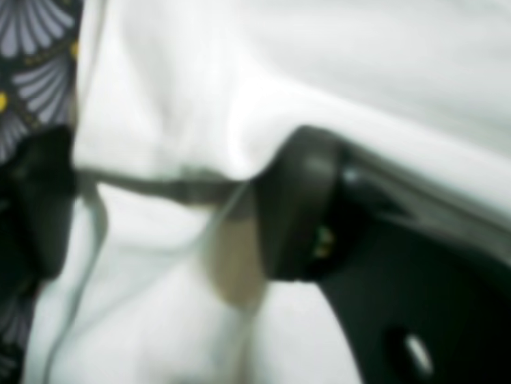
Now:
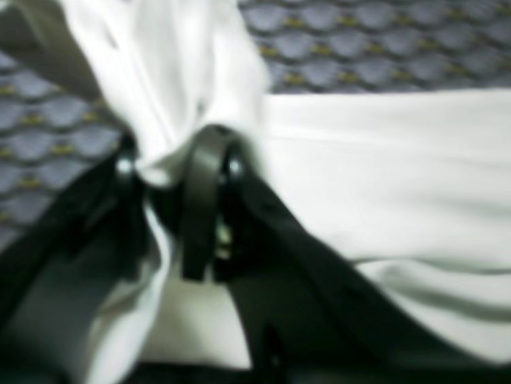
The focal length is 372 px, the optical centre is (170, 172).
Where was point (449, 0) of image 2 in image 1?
out of view
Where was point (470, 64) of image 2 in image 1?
out of view
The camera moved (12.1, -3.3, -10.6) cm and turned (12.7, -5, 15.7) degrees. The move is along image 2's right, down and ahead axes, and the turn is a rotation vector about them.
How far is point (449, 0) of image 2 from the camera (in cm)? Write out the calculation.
In image 1: out of view, so can't triangulate
Depth by eye ≈ 25.4 cm
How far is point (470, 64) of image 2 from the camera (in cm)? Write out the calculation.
In image 1: out of view, so can't triangulate
Depth by eye ≈ 25.5 cm
